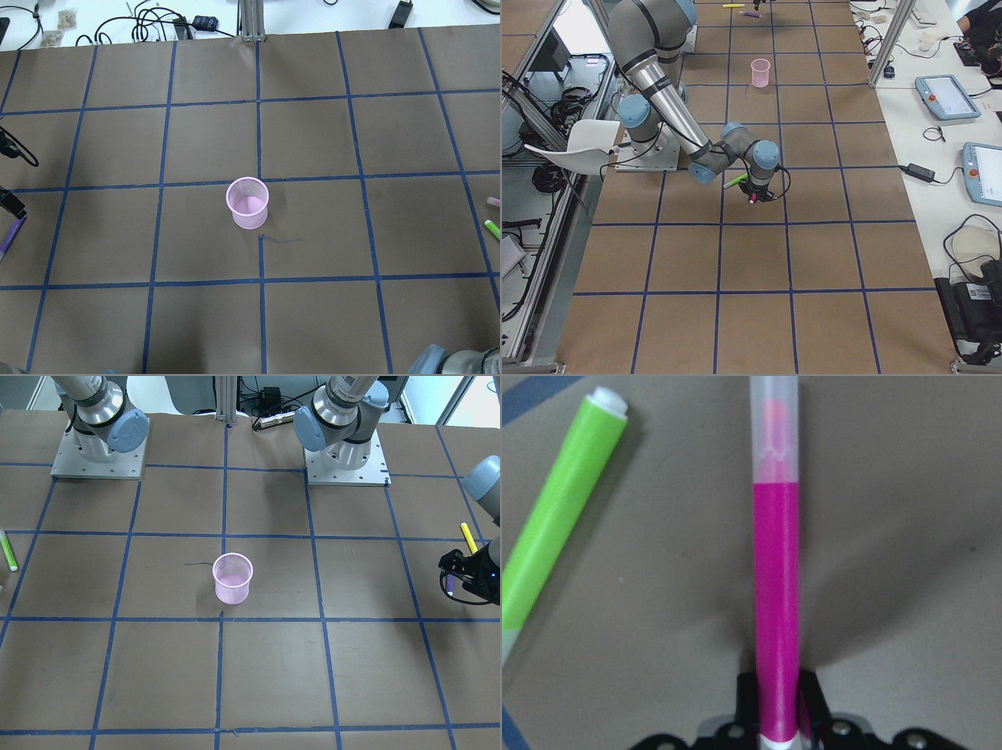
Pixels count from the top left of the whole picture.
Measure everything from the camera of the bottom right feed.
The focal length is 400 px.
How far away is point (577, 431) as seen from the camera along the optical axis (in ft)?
0.427

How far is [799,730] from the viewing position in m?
0.153

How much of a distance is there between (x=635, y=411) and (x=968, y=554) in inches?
5.01

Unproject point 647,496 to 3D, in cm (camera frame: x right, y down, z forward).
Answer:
(-3.9, -2.5, 14.6)

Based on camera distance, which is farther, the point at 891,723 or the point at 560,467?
the point at 891,723

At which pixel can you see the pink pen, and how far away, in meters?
(777, 606), 0.133 meters

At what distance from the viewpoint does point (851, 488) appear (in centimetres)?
13.7

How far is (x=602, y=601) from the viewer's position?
156 millimetres

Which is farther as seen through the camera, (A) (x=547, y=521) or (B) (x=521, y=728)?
(B) (x=521, y=728)

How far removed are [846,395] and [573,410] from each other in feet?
0.319

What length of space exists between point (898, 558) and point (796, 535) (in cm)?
3.8

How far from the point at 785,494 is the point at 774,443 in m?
0.016

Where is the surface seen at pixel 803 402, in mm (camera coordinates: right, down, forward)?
(18, -55, 133)

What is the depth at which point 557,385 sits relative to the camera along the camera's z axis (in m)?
0.141

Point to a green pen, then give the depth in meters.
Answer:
(550, 531), 0.140 meters

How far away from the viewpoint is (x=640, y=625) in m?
0.156

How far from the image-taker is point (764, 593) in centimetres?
13.4

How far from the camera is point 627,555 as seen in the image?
0.151m

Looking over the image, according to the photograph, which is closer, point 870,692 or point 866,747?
point 866,747
